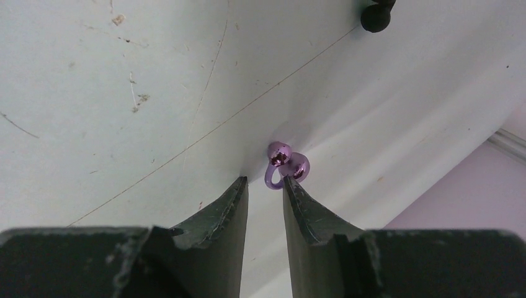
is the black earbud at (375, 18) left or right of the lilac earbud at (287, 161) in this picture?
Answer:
right
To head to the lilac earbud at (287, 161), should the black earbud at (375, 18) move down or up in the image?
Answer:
down
